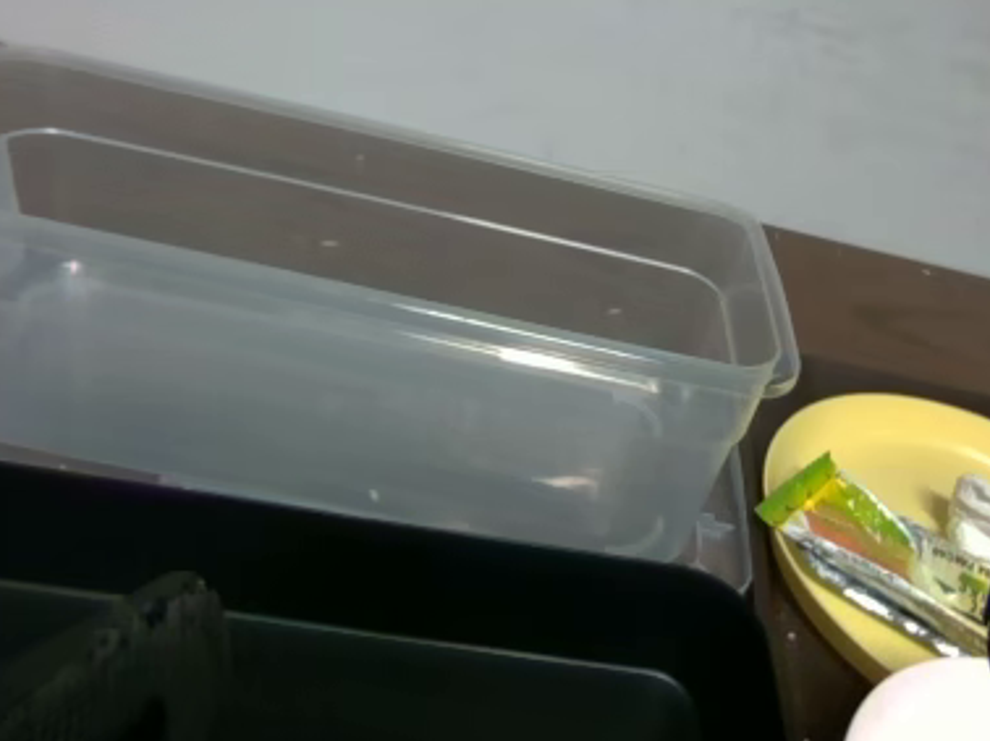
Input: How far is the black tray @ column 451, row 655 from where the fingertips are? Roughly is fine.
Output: 20 cm
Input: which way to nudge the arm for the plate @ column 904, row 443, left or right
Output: right
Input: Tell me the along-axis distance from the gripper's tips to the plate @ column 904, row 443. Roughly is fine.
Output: 27 cm
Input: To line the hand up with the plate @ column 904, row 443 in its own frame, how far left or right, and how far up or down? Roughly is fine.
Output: right 15 cm, then down 16 cm
